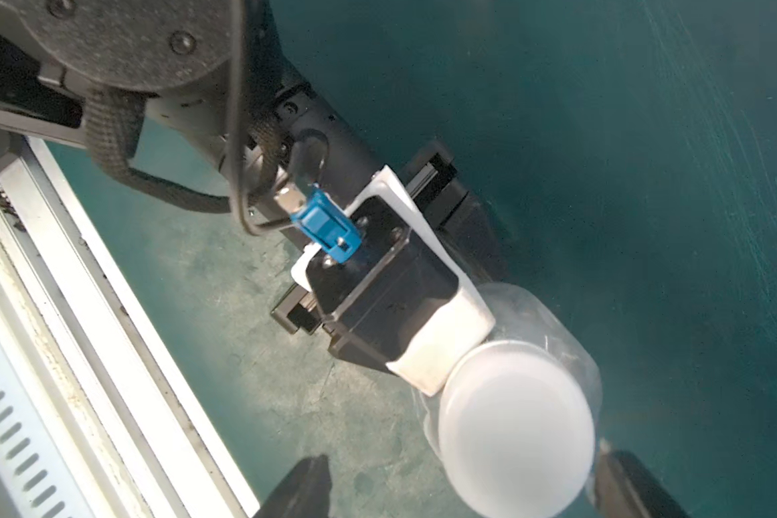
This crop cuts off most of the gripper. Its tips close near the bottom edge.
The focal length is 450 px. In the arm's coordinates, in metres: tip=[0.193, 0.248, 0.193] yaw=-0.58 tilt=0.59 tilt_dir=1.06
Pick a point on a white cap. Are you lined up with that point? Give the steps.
White cap: at (515, 419)
Going straight down, the gripper lands at: (462, 447)
Error right in the picture ≈ 0.014 m
Error up in the picture ≈ 0.007 m
Picture right, in the arm's axes = (cos(yaw), sin(yaw)) = (cos(-0.58), sin(-0.58)) = (0.836, -0.548)
Picture up, in the arm's axes = (-sin(yaw), cos(yaw)) = (0.548, 0.836)
Move = error right × picture right + error up × picture up = 0.014 × (0.836, -0.548) + 0.007 × (0.548, 0.836) = (0.016, -0.002) m
Goal = tip + move = (0.193, 0.248) + (0.016, -0.002) = (0.209, 0.246) m
Length of the move = √(0.016² + (-0.002)²) = 0.016 m
Lined up (within 0.02 m)? 0.016 < 0.02, so yes
